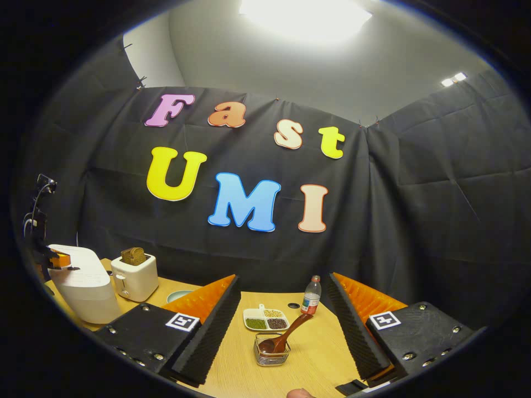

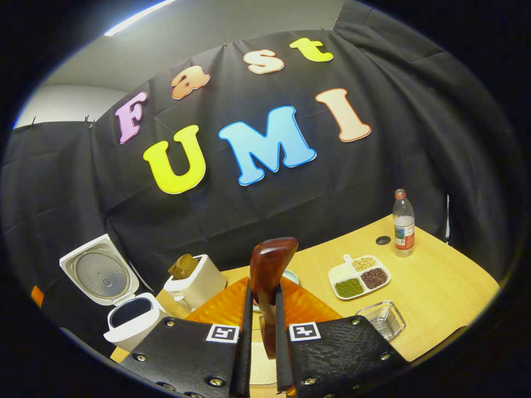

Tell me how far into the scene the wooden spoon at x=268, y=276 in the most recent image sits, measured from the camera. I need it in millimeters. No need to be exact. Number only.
100
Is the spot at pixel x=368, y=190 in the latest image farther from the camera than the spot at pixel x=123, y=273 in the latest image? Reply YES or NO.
YES
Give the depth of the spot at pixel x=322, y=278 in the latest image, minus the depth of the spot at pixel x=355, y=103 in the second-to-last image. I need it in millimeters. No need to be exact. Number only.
-1427
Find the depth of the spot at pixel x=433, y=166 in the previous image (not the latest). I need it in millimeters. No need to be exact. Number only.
578
